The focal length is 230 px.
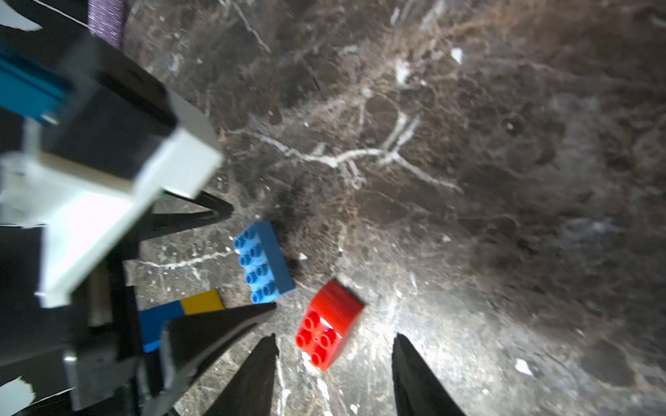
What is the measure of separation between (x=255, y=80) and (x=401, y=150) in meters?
0.164

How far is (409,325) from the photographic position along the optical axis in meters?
0.149

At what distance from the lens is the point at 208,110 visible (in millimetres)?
275

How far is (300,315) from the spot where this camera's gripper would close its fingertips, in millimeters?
113

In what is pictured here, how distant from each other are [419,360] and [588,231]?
97mm

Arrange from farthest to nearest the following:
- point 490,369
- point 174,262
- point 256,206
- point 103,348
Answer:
point 174,262
point 256,206
point 490,369
point 103,348

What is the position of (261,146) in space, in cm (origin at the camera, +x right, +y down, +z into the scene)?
(-6.6, -6.0, 22.4)

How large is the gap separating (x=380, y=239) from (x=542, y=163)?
9.2cm

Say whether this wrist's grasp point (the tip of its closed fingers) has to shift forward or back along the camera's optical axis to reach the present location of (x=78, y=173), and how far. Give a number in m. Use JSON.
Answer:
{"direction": "back", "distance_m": 0.021}

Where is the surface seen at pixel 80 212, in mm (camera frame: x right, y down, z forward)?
(-90, -1, 84)

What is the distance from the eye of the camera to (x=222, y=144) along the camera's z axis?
0.260 m

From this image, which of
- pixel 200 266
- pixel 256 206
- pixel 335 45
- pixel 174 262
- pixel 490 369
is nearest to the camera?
pixel 490 369

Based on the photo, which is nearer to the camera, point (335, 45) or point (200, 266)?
point (335, 45)

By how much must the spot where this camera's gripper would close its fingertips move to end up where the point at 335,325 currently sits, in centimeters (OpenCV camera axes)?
(0.3, 2.0, 6.4)

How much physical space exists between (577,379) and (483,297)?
46 millimetres

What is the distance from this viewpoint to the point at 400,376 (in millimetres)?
79

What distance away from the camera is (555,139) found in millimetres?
109

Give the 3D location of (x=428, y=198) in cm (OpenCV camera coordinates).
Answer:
(6.0, -0.9, 14.1)

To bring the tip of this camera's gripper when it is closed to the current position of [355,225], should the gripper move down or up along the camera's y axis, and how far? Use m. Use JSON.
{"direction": "up", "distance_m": 0.043}

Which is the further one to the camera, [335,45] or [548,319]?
[335,45]

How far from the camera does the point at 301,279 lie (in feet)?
0.654

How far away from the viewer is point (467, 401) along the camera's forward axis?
0.433ft

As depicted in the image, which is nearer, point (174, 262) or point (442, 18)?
point (442, 18)

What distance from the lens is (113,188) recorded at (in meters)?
0.080

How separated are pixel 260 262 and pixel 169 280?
0.236 meters

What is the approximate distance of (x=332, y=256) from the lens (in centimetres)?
18.2

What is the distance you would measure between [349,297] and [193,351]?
0.323ft
